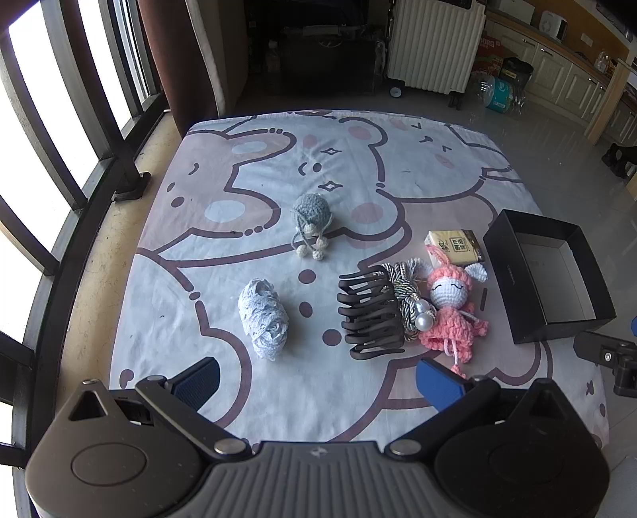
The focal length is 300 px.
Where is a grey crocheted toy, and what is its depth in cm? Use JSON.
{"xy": [310, 211], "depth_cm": 36.2}
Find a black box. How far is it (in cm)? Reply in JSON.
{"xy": [553, 290], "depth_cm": 37.3}
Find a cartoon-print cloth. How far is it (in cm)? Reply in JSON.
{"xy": [394, 179], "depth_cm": 46.5}
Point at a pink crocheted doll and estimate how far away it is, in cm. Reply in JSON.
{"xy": [454, 330], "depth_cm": 29.1}
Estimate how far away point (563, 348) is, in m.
0.327
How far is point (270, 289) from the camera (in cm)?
33.1
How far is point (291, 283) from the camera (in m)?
0.365
